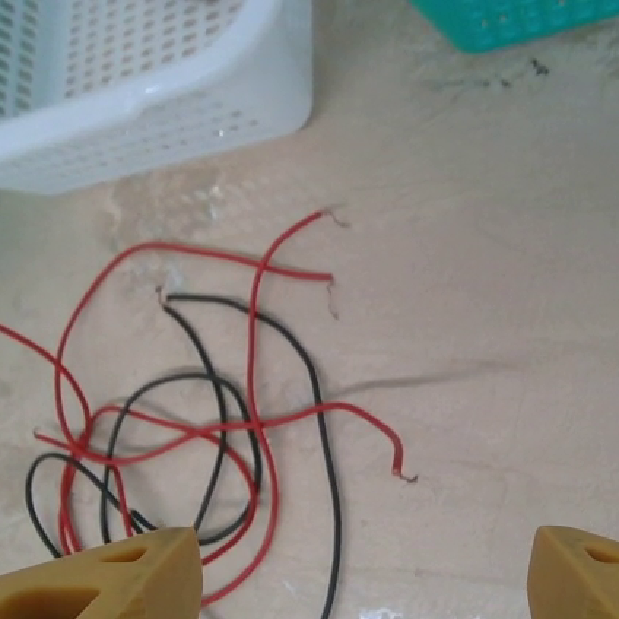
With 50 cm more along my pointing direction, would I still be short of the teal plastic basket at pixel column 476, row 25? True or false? False.
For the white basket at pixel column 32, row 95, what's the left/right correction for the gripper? 21.8 cm to the left.
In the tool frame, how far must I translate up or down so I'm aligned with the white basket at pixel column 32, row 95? 5.2 cm up.
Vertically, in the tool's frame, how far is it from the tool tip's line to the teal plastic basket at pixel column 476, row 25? 8.5 cm up.
